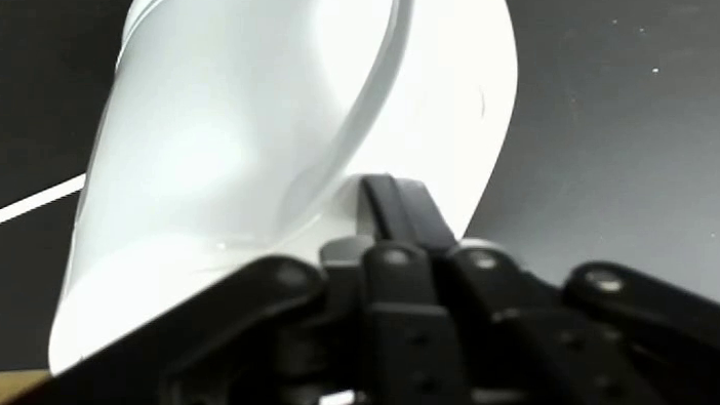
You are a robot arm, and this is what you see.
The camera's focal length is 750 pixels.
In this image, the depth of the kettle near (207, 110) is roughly 8.5 in.
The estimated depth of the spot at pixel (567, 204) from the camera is 17.0 in.
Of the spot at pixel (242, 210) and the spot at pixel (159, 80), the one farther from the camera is the spot at pixel (159, 80).
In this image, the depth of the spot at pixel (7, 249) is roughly 16.9 in.
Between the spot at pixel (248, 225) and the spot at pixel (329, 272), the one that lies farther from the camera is the spot at pixel (248, 225).
